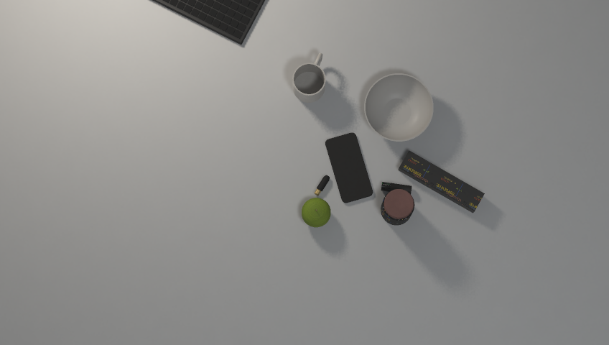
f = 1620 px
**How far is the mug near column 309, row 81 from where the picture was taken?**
About 3.83 m

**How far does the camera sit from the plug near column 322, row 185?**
About 3.78 m

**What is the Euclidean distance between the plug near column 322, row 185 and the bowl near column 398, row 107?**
About 0.26 m

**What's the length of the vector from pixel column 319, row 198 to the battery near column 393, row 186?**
About 0.18 m

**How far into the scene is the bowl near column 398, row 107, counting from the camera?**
About 3.82 m

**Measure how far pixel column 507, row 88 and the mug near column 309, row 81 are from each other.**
About 0.47 m

